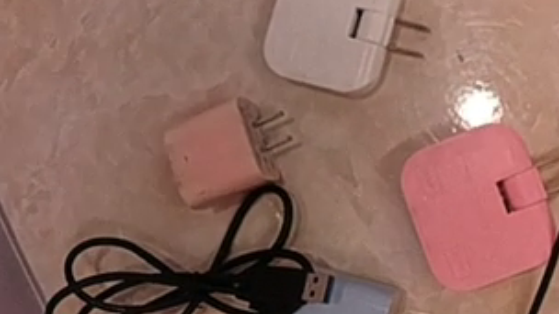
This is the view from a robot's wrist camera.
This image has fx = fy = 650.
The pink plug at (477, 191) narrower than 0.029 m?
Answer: No.
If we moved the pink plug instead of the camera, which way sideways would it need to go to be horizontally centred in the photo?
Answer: Left.
